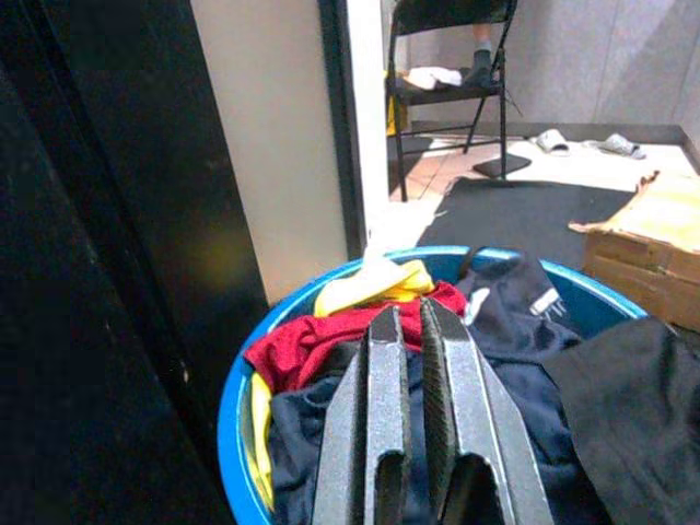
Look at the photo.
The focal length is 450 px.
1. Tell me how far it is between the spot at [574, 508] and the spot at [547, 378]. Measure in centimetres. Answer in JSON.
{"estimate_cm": 8.0}
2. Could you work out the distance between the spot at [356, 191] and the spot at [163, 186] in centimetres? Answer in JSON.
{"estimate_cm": 92.5}
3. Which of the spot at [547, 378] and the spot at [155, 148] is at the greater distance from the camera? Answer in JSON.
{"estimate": "spot at [547, 378]"}
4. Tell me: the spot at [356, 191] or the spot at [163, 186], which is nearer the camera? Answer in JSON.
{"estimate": "spot at [163, 186]"}
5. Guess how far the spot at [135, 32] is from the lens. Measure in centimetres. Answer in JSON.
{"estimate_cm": 24.5}
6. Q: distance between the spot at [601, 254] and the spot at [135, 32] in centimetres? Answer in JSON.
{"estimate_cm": 112.9}
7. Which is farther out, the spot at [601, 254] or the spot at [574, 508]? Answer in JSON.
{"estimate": "spot at [601, 254]"}
